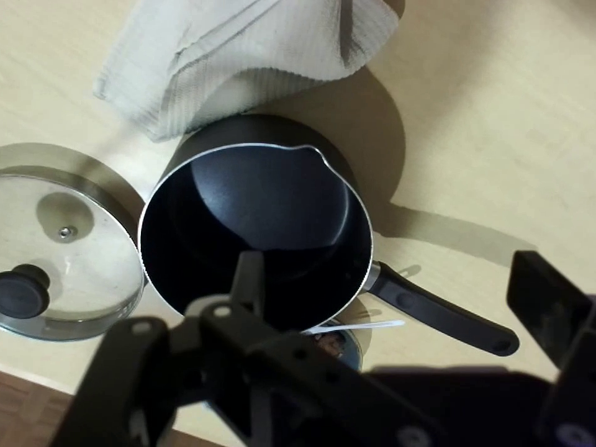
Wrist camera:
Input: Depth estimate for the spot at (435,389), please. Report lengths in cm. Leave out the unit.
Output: 9.1
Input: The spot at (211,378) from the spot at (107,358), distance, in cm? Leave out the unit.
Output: 2.9
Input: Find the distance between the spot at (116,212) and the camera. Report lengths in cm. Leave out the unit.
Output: 45.0
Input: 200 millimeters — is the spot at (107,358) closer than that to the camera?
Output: yes
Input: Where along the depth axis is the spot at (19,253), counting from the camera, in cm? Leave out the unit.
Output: 48.6
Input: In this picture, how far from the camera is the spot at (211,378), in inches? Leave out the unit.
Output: 4.6
